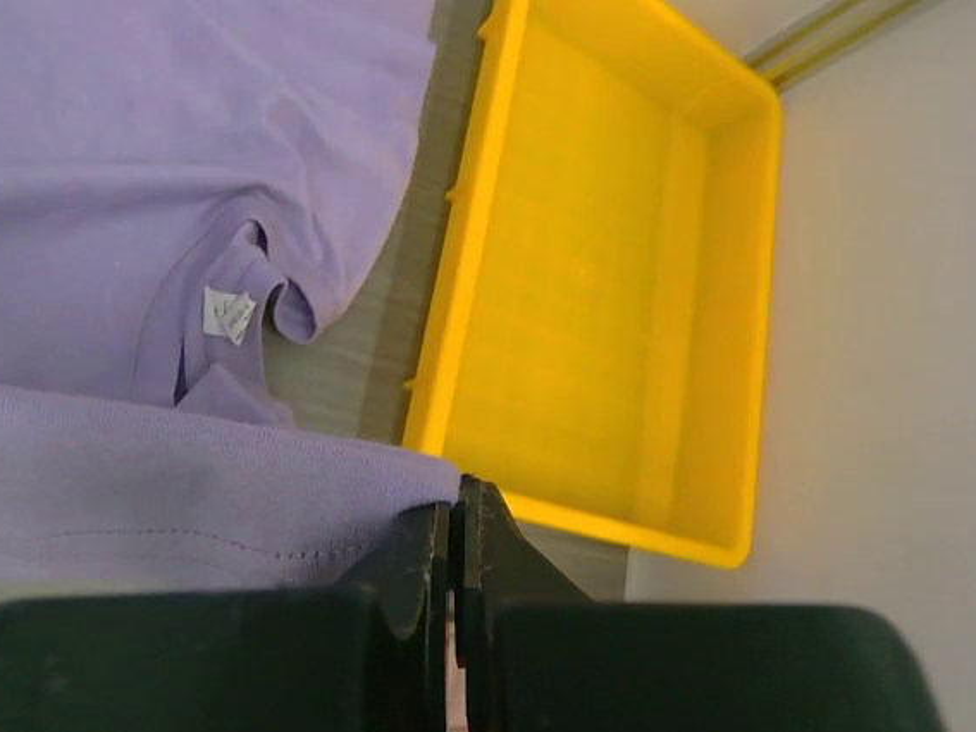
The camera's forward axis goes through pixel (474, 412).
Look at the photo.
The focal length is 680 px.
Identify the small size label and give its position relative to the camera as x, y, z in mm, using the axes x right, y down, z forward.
(-123, -51, 337)

